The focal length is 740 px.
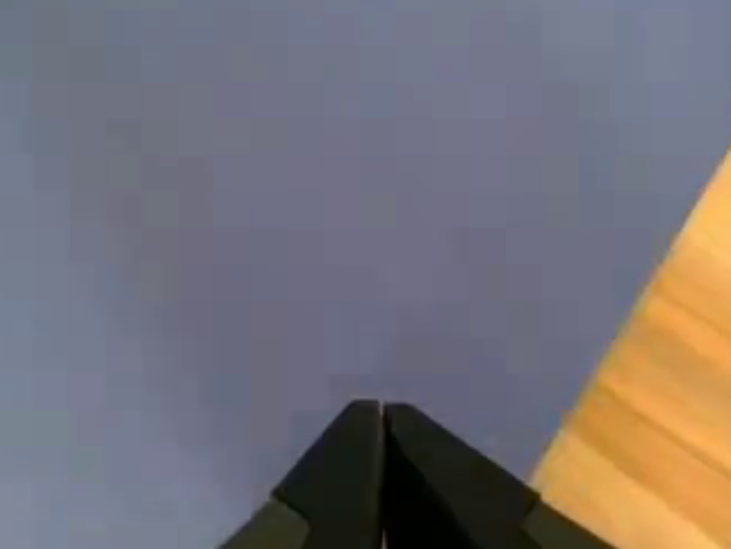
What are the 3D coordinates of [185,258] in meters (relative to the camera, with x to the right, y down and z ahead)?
(-0.035, -0.003, 0.142)

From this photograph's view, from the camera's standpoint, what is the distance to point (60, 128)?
5.57 inches

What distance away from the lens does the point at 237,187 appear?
0.466 feet

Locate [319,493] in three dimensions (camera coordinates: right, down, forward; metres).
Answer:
(-0.005, 0.022, 0.072)

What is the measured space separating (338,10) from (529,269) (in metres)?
0.061

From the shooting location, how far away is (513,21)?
14.2cm

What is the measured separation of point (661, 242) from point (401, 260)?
0.161 feet

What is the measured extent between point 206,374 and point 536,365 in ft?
0.209

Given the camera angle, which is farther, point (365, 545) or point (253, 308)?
point (253, 308)

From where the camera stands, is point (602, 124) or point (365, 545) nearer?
point (365, 545)

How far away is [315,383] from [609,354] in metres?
0.057

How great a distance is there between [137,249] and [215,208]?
17 millimetres

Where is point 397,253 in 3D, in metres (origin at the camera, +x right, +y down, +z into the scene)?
(0.006, -0.004, 0.142)

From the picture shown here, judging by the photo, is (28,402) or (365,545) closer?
(365,545)

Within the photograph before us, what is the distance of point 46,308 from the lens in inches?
5.57

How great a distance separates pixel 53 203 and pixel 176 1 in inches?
1.79

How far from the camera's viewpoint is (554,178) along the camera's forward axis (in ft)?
0.468

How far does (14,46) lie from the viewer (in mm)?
142

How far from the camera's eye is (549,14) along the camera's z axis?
0.142 meters

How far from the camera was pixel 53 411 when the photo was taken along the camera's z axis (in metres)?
0.141

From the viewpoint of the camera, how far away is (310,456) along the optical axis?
3.21 inches
